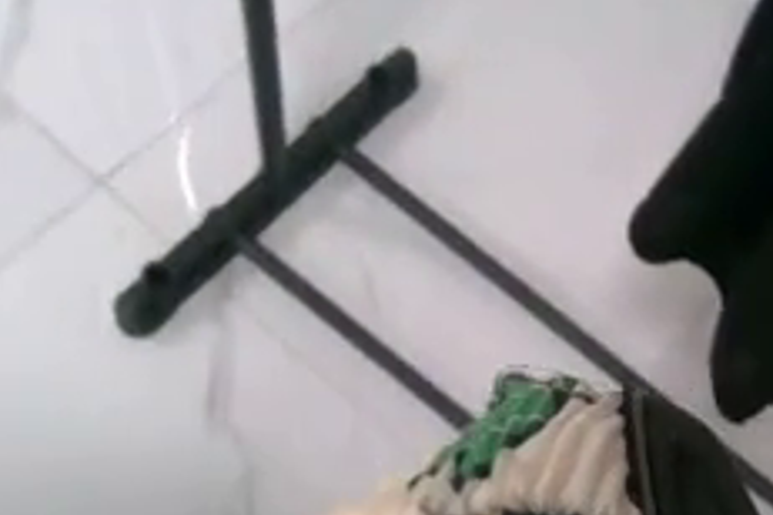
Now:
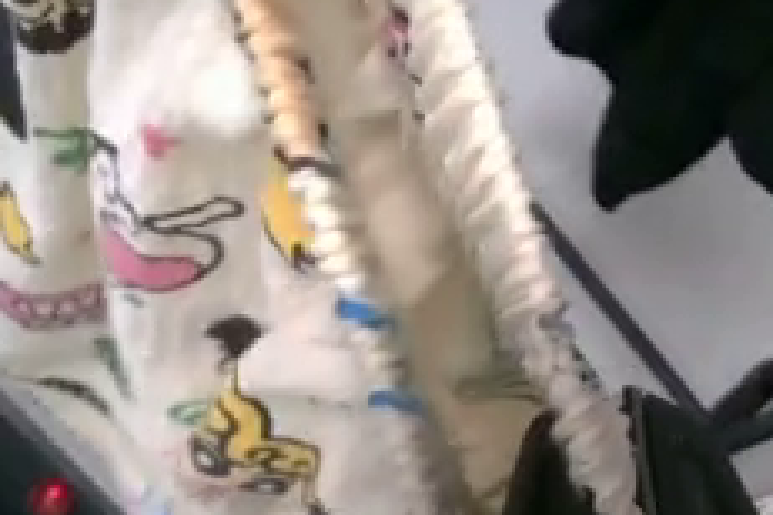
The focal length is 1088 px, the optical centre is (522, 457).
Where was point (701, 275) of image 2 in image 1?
out of view
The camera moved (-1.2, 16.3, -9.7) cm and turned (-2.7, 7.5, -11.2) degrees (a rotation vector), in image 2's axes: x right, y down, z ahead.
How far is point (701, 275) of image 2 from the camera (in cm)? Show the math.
In image 1: out of view, so can't triangulate
Depth: about 122.6 cm
